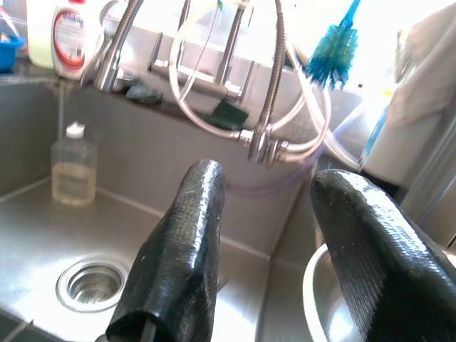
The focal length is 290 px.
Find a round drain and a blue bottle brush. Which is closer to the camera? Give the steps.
Round drain: pixel (92, 281), depth ≈ 45.0 cm
Blue bottle brush: pixel (336, 50), depth ≈ 34.8 cm
Comparison: 34.8 < 45.0
Closer: blue bottle brush
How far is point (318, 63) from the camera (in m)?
0.358
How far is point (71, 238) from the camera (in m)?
0.503
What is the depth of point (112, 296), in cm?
43.4
